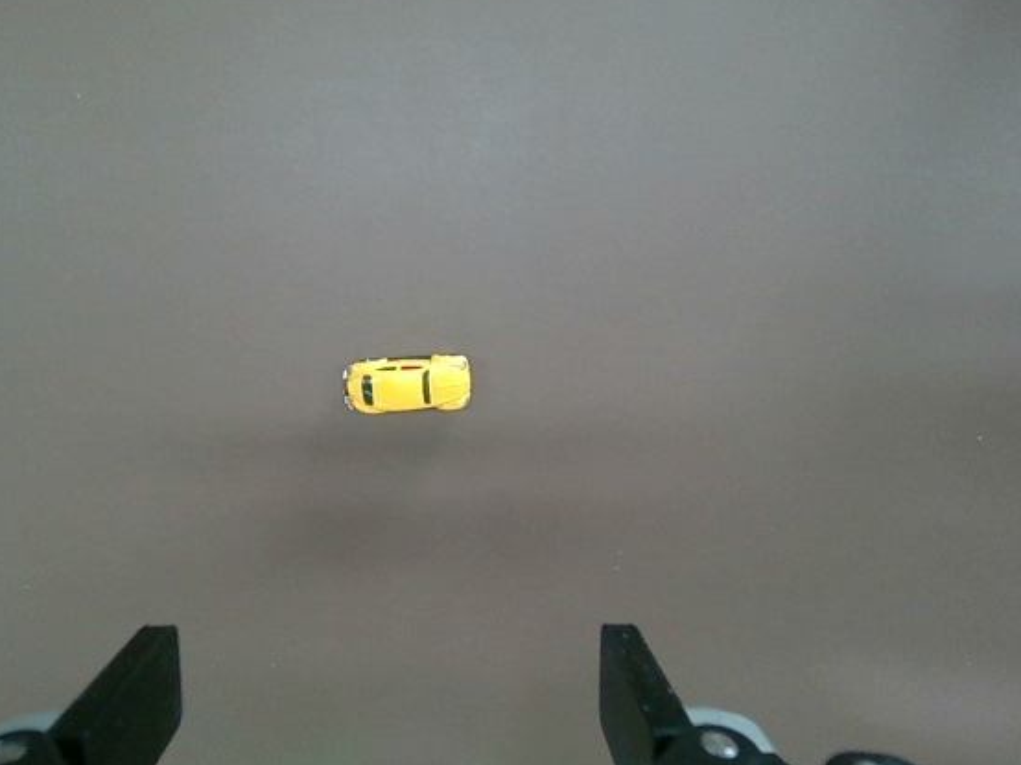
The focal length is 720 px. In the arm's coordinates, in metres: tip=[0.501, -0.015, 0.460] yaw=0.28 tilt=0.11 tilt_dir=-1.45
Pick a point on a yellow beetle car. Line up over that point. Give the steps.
Yellow beetle car: at (428, 380)
Where the gripper would land: (434, 333)
Error right in the picture: about -0.005 m
Error up in the picture: about -0.035 m
Picture right, in the arm's axes = (cos(yaw), sin(yaw)) = (cos(0.28), sin(0.28)) = (0.961, 0.276)
Picture up, in the arm's axes = (-sin(yaw), cos(yaw)) = (-0.276, 0.961)
Move = error right * picture right + error up * picture up = -0.005 * (0.961, 0.276) + (-0.035) * (-0.276, 0.961) = (0.005, -0.035) m
Target = tip + move = (0.501, -0.015) + (0.005, -0.035) = (0.506, -0.050) m
Distance to move = sqrt(0.005^2 + (-0.035)^2) = 0.035 m
Lined up before moving (within 0.02 m)? 0.035 >= 0.02, so no
